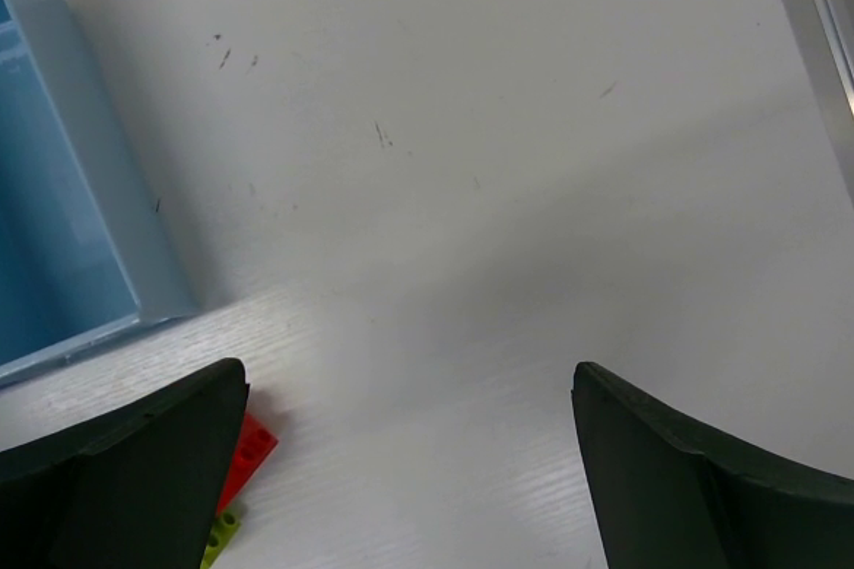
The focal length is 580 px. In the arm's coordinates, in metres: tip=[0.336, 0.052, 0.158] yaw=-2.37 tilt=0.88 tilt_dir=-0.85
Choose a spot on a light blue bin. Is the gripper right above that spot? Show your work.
Light blue bin: at (35, 218)
Where the gripper would land: (404, 341)
Error right in the image ≈ -0.178 m
Error up in the image ≈ 0.060 m
Image right, in the arm's axes = (cos(yaw), sin(yaw)) = (cos(-2.37), sin(-2.37)) = (-0.717, -0.697)
Image up, in the arm's axes = (-sin(yaw), cos(yaw)) = (0.697, -0.717)
Move = error right × image right + error up × image up = -0.178 × (-0.717, -0.697) + 0.060 × (0.697, -0.717) = (0.169, 0.081) m
New position = tip + move = (0.336, 0.052) + (0.169, 0.081) = (0.505, 0.133) m
Distance to move = √(0.169² + 0.081²) = 0.187 m
Lined up (within 0.02 m)? 0.187 ≥ 0.02, so no
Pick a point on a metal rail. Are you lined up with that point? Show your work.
Metal rail: at (838, 70)
Where the gripper would land: (404, 341)
Error right in the image ≈ 0.256 m
Error up in the image ≈ 0.157 m
Image right, in the arm's axes = (cos(yaw), sin(yaw)) = (cos(-2.37), sin(-2.37)) = (-0.717, -0.697)
Image up, in the arm's axes = (-sin(yaw), cos(yaw)) = (0.697, -0.717)
Move = error right × image right + error up × image up = 0.256 × (-0.717, -0.697) + 0.157 × (0.697, -0.717) = (-0.074, -0.291) m
New position = tip + move = (0.336, 0.052) + (-0.074, -0.291) = (0.262, -0.239) m
Distance to move = √((-0.074)² + (-0.291)²) = 0.300 m
Lined up (within 0.02 m)? 0.300 ≥ 0.02, so no
